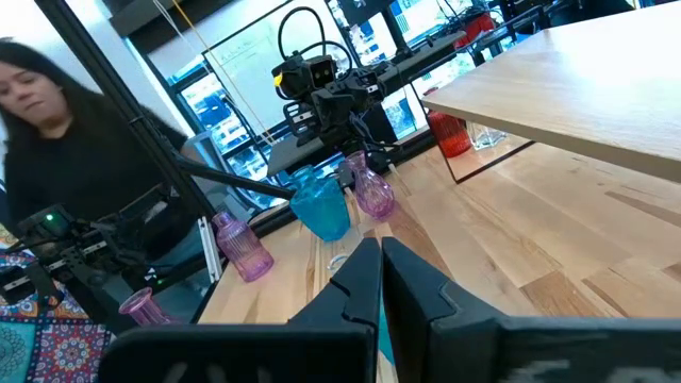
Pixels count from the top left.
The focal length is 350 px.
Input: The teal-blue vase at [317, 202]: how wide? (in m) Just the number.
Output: 0.084
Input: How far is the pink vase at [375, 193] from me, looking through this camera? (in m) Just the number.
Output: 0.567
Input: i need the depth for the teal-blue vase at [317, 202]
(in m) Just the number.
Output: 0.558
